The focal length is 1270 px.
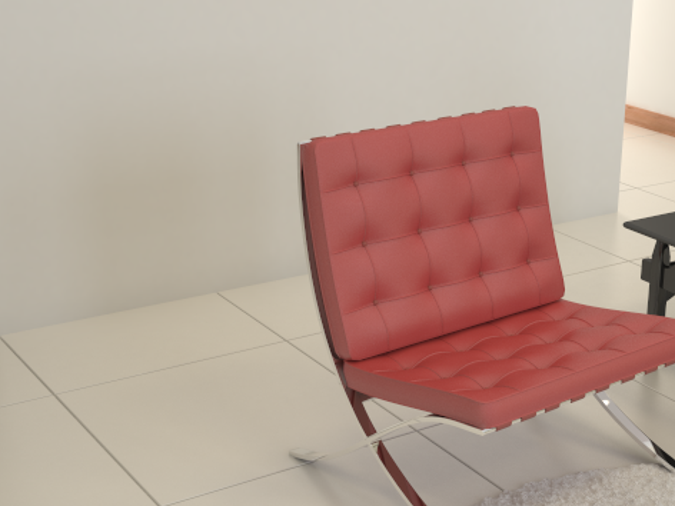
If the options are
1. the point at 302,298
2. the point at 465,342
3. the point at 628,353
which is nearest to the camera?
the point at 628,353

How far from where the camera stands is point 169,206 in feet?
13.3

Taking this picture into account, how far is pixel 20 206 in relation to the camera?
3.81m

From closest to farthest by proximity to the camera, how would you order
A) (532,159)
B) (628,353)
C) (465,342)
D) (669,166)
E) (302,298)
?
(628,353) < (465,342) < (532,159) < (302,298) < (669,166)

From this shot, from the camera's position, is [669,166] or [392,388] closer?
[392,388]

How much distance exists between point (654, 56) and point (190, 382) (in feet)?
12.2

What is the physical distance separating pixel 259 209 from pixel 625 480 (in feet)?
5.56

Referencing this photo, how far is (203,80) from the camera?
13.1 feet

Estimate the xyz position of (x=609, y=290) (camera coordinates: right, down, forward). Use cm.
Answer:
(92, 13, 422)

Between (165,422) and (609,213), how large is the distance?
2388 millimetres

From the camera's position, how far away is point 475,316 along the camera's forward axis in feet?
10.0

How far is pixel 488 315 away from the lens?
10.1 ft

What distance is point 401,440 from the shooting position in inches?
127

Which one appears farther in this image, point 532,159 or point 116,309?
point 116,309

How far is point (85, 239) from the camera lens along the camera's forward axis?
394 cm

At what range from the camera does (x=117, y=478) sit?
3.06 m

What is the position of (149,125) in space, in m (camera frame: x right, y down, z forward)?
(-0.57, -0.39, 3.94)

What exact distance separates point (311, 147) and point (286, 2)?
1350 millimetres

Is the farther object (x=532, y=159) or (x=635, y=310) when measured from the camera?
(x=635, y=310)

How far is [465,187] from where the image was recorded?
120 inches

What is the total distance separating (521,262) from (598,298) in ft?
3.59

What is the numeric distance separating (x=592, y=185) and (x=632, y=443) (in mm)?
1956

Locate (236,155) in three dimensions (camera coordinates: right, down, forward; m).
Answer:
(-0.32, -0.31, 4.12)
